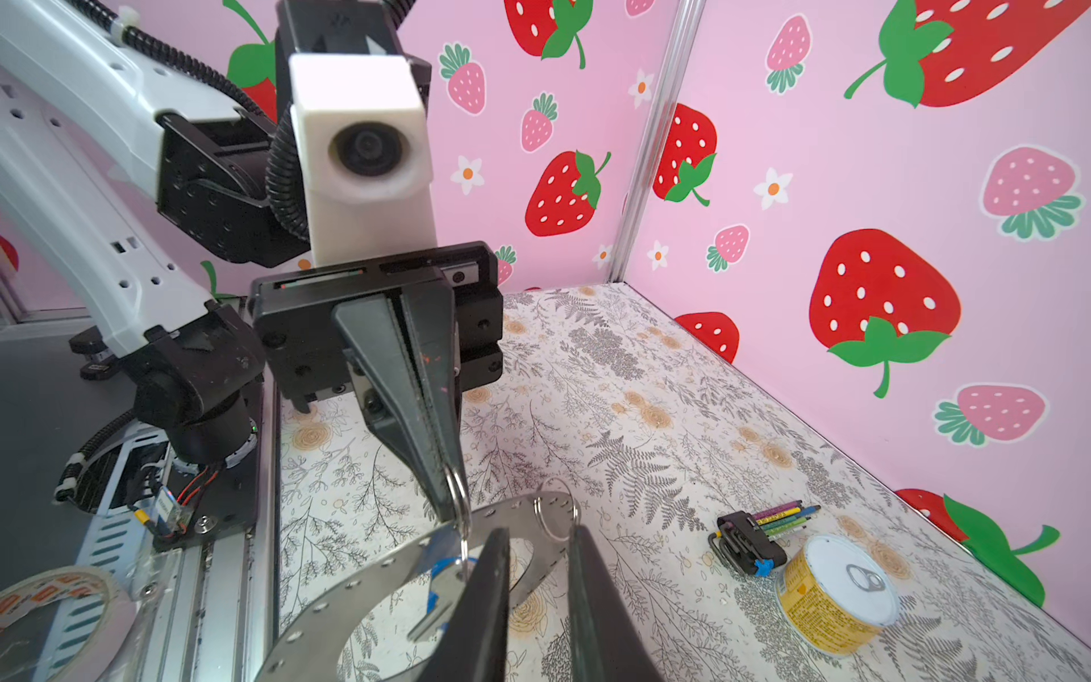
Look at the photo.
grip width for the yellow can (meters) = 0.094
